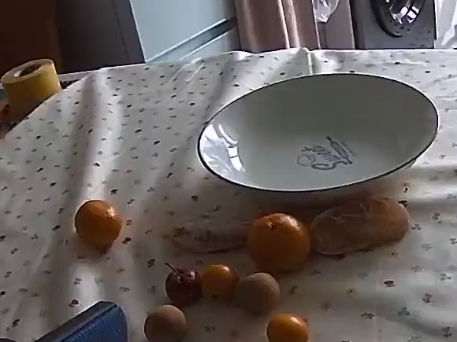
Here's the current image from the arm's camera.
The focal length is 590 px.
Query: With the yellow tape roll as the destination, does the small orange at (280, 243) travel closer to the camera or farther from the camera? Return JSON.
Result: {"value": "farther"}
Query: Getting the yellow tape roll to the white bowl at (319, 136) means moving it which way on screen, right or left? Return JSON.
Result: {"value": "right"}
Query: right or left: where does the yellow tape roll have to go to get to the small orange at (280, 243)? Return JSON.
Result: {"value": "right"}
